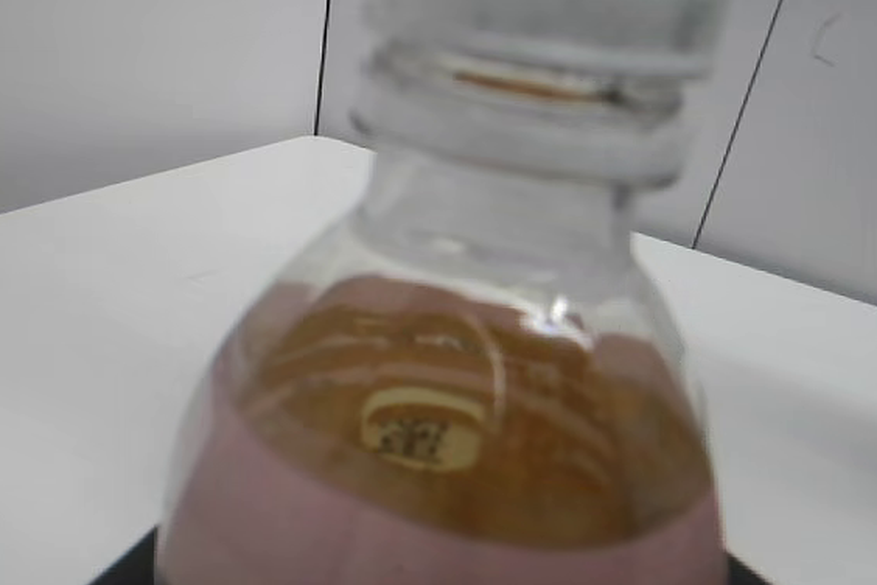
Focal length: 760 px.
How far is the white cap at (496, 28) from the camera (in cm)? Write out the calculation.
Actual span ≈ 29.4 cm
Endpoints: (375, 28), (717, 28)
Apparent span = 717 - 375 = 342 px
Distance from the camera = focal length * actual span / apparent span = 760 * 29.4 / 342 = 65.3 cm
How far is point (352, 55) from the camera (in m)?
0.742
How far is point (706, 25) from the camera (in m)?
0.588
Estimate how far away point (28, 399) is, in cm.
33.9
